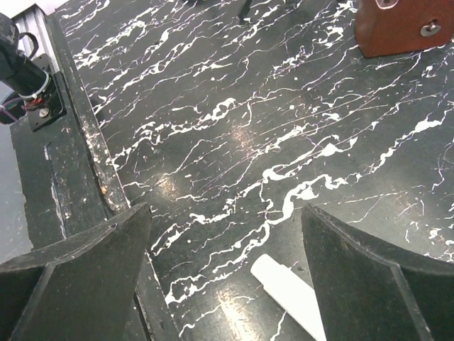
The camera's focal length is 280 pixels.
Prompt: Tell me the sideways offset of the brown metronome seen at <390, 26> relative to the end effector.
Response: right by 7.8 inches

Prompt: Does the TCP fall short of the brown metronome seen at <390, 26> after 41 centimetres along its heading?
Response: no

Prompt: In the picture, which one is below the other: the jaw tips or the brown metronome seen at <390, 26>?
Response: the jaw tips

